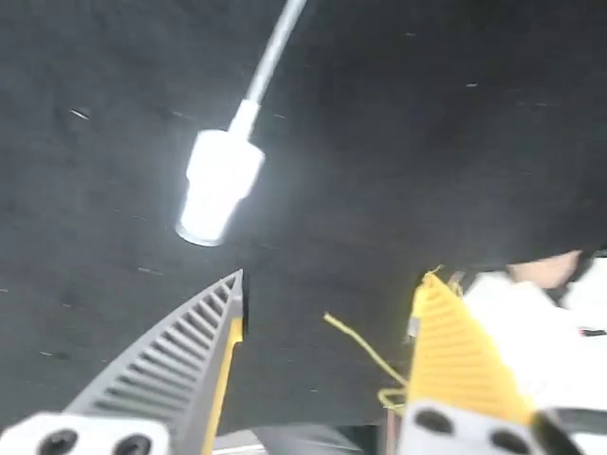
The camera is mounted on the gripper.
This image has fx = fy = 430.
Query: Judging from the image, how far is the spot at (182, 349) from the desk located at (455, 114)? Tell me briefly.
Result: Going straight from the spot at (182, 349) to the desk located at (455, 114) covers 5.3 inches.
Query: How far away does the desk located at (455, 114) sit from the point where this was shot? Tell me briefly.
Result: From the lens, the desk located at (455, 114) is about 6.6 inches away.
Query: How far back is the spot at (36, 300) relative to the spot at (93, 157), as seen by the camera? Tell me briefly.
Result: In this image, the spot at (36, 300) is behind the spot at (93, 157) by roughly 1.2 inches.
